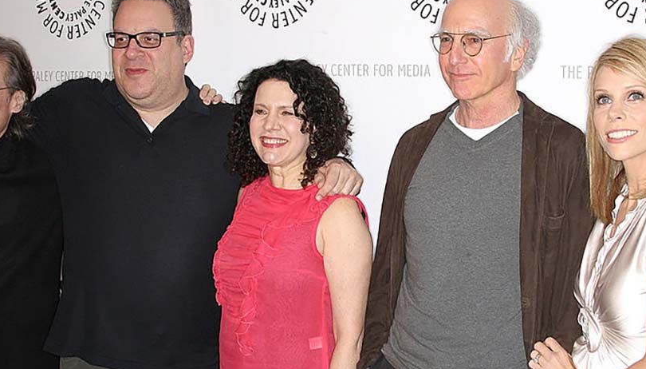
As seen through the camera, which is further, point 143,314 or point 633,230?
point 143,314

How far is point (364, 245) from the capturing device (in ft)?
6.63

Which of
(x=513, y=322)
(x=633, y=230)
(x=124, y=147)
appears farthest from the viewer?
(x=124, y=147)

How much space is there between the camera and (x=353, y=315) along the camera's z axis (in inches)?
79.1

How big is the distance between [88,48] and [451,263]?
2.04 m

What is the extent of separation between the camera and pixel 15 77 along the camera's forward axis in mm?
2489

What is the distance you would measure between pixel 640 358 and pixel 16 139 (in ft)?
6.42

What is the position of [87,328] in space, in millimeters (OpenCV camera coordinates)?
(-723, 441, 2347)

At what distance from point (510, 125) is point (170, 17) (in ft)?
3.79

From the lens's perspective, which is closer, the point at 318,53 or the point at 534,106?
the point at 534,106

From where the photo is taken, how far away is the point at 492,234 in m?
2.00

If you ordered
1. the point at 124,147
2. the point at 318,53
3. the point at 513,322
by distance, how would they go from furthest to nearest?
the point at 318,53, the point at 124,147, the point at 513,322

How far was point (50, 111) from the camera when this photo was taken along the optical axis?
2559 millimetres

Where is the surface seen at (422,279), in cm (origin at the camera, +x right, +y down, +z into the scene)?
(27, 26, 209)

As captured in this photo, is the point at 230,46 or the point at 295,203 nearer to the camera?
the point at 295,203

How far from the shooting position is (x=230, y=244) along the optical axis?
2.16 m

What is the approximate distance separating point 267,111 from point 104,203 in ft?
2.04

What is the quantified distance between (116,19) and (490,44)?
1.21 meters

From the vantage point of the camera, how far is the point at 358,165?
2982 mm

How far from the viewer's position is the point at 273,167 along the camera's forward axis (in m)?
2.18

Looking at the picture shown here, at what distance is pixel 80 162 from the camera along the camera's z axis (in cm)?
243

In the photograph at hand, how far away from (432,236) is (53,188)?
126cm

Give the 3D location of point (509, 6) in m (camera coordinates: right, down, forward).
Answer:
(0.51, -0.48, 2.12)
